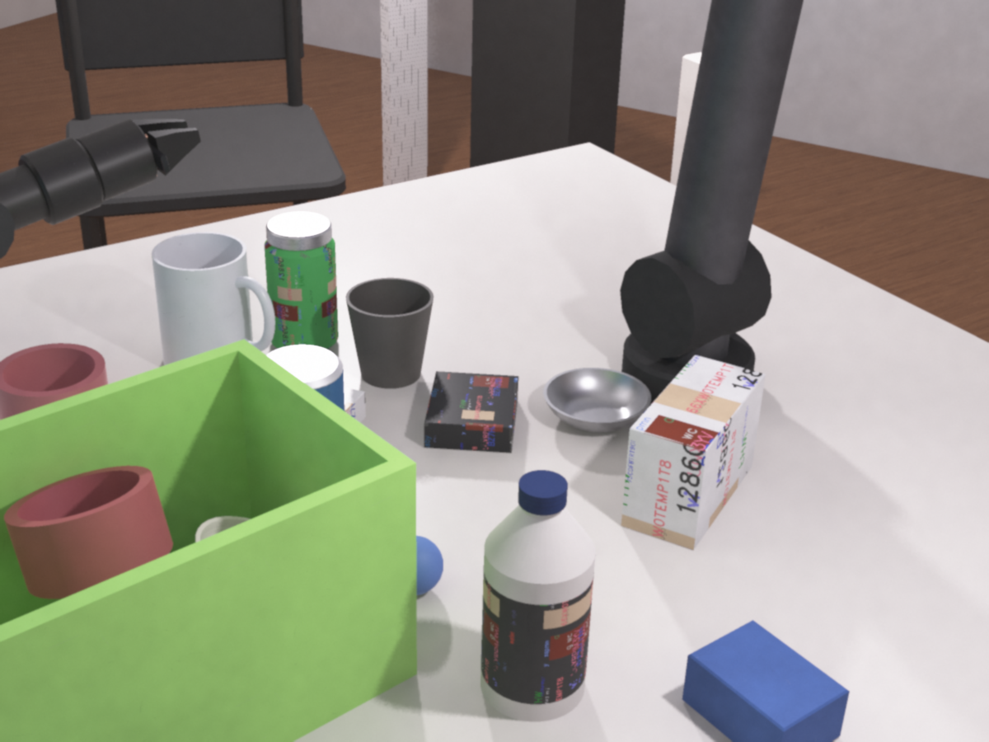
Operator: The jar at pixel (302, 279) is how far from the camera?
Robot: Roughly 1223 millimeters
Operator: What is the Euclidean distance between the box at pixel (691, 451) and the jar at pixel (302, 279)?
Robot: Roughly 428 millimeters
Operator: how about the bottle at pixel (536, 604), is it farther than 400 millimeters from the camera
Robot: Yes
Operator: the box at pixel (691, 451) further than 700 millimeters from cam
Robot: Yes
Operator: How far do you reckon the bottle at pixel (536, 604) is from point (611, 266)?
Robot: Roughly 707 millimeters
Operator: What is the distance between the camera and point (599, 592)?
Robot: Roughly 974 millimeters
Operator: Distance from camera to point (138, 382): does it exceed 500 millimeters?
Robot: Yes
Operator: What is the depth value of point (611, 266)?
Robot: Roughly 1462 millimeters
